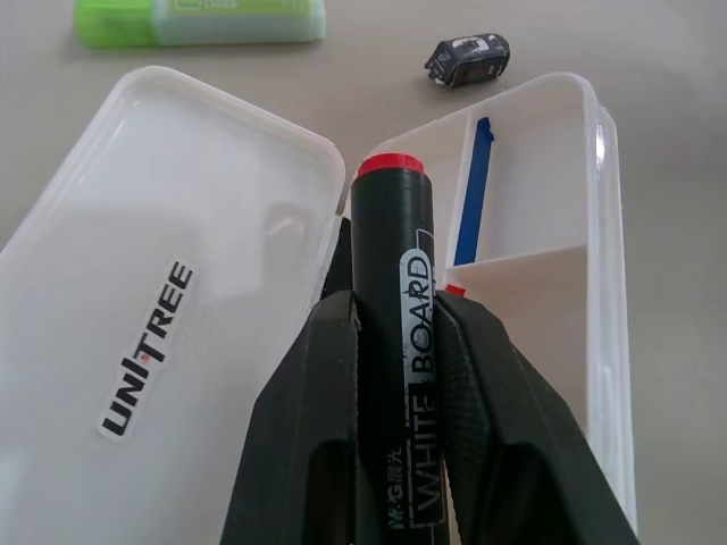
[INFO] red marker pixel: (389, 261)
